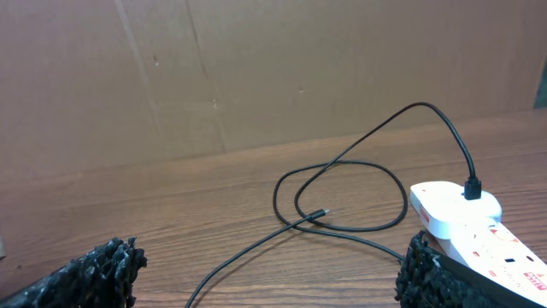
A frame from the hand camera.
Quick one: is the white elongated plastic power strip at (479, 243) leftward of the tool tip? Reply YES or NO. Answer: NO
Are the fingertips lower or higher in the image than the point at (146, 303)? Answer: higher
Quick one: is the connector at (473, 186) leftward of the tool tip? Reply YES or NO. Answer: NO
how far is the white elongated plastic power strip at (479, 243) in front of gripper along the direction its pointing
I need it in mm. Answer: 134 millimeters
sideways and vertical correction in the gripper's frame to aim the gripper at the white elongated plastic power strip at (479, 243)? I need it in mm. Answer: right 200 millimeters and down 117 millimeters
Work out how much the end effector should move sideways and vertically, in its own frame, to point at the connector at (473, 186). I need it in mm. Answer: right 199 millimeters and down 72 millimeters
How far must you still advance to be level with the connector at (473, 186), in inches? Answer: 6.4 inches
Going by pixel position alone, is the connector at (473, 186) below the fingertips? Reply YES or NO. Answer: NO
